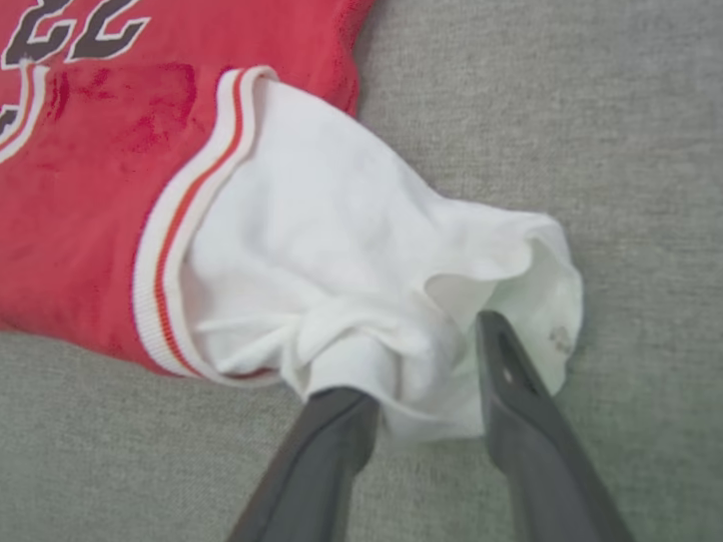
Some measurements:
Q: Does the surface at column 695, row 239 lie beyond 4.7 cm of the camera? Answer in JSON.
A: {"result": true}
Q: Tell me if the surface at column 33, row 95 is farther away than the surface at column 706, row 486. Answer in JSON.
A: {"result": true}
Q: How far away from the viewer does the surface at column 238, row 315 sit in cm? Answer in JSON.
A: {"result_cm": 12.7}
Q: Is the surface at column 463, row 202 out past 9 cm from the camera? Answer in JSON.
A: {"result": true}
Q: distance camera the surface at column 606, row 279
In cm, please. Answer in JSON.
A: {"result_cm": 10.9}
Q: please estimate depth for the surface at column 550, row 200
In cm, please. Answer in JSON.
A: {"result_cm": 12.0}
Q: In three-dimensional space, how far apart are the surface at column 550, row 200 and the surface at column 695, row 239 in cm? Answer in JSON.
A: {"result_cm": 3.5}
